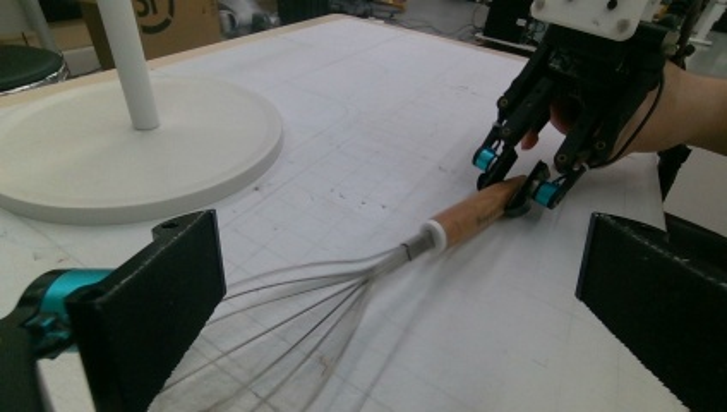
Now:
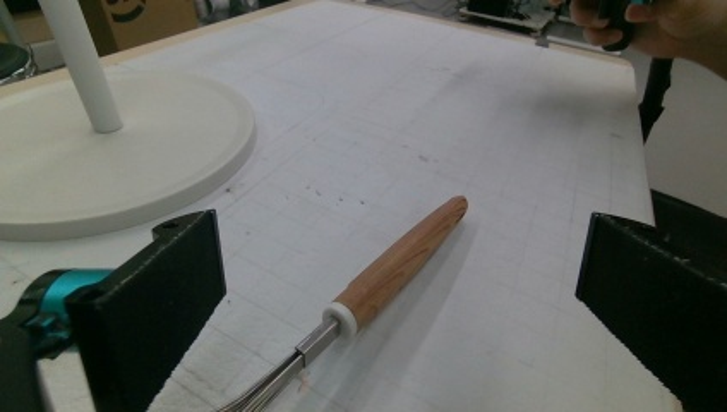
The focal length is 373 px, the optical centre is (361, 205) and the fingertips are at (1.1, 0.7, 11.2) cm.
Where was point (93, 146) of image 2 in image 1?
[131, 142]
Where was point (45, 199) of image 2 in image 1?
[89, 187]
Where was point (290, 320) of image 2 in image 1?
[315, 309]
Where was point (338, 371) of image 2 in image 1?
[360, 359]
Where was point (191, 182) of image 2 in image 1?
[223, 179]
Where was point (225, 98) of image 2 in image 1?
[255, 104]
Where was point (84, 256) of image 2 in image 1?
[124, 241]
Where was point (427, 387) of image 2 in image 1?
[445, 379]
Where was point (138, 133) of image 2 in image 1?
[174, 132]
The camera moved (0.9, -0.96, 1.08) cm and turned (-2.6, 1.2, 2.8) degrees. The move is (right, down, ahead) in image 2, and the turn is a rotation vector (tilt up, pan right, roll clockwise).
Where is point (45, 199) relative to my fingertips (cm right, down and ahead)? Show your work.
Same point in image 1: (89, 187)
Lens distortion: small
Corrected for the turn = (89, 187) rotated by (2.6, -1.2, -2.8) degrees = (75, 183)
Parallax in x = 75 − 45 = 30 px
Pixels from centre = 75 − 361 = -286 px
Depth = (focal length × move right − pixels from centre × move ahead) ÷ parallax = (373 × 0.9 − (-286) × 1.08) ÷ 30 = (335.7 − (-308.88)) ÷ 30 = 644.58 ÷ 30 = 21.5 cm
Right of the camera ≈ -18.5 cm
Down from the camera ≈ -0.3 cm
From the fingertips = (right, down, depth) − fingertips = (-18.5, -0.3, 21.5) − (1.1, 0.7, 11.2) = (-19.6, -1.0, 10.3) cm
Is that point where the fingertips would close? no
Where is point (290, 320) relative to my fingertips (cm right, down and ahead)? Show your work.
Same point in image 1: (315, 309)
Lens distortion: small
Corrected for the turn = (315, 309) rotated by (2.6, -1.2, -2.8) degrees = (312, 294)
Parallax in y = 294 − 320 = -26 px
Pixels from centre = 294 − 205 = 89 px
Depth = (focal length × move down − pixels from centre × move ahead) ÷ parallax = (373 × (-0.96) − 89 × 1.08) ÷ (-26) = (-358.08 − 96.12) ÷ (-26) = -454.2 ÷ (-26) = 17.5 cm
Right of the camera = (x − centre x) × depth ÷ focal length = (290 − 361) × 17.5 ÷ 373 = -3.3 cm
Down from the camera = (y − centre y) × depth ÷ focal length = (320 − 205) × 17.5 ÷ 373 = 5.4 cm
From the fingertips = (right, down, depth) − fingertips = (-3.3, 5.4, 17.5) − (1.1, 0.7, 11.2) = (-4.4, 4.7, 6.3) cm
Is that point where the fingertips would close? no
